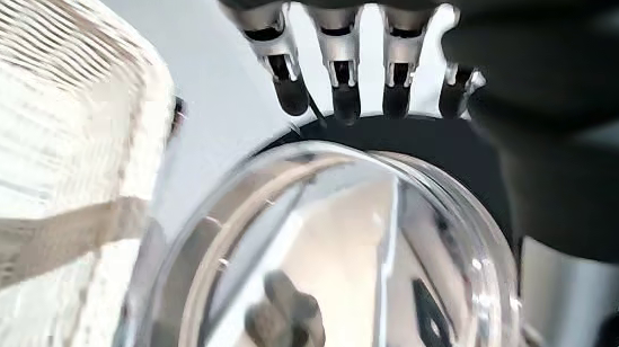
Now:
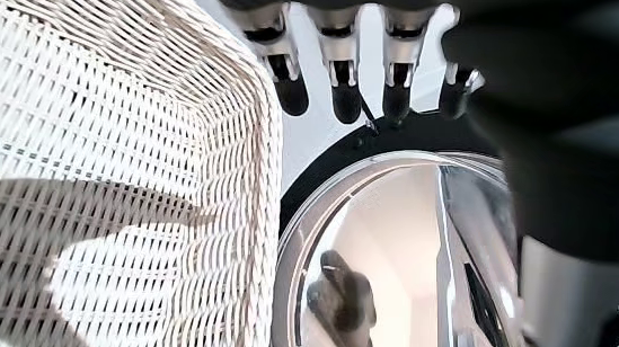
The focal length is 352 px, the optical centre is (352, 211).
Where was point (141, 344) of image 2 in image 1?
out of view
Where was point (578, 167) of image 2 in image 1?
on the gripper
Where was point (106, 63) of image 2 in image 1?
out of view
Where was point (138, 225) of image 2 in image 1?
out of view
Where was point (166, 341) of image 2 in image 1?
out of view
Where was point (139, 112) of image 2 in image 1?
out of view
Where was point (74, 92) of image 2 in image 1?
out of view
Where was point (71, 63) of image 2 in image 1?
out of view
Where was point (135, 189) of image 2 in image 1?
out of view
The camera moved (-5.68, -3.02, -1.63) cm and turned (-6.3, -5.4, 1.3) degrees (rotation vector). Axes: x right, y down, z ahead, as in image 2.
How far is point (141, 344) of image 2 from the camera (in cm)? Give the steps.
In image 1: out of view, so can't triangulate
Depth by eye: about 21.2 cm
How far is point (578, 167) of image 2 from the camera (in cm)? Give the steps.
In image 1: it moves with the camera, so can't triangulate
Depth by eye: about 5.6 cm
